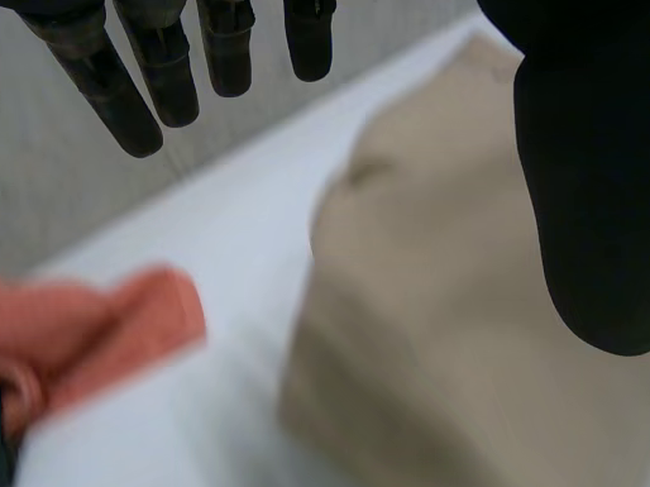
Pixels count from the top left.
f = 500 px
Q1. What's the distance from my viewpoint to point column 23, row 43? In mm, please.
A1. 589 millimeters

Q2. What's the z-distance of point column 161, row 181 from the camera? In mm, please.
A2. 714 millimeters

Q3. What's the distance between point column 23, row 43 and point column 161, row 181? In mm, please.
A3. 226 millimeters

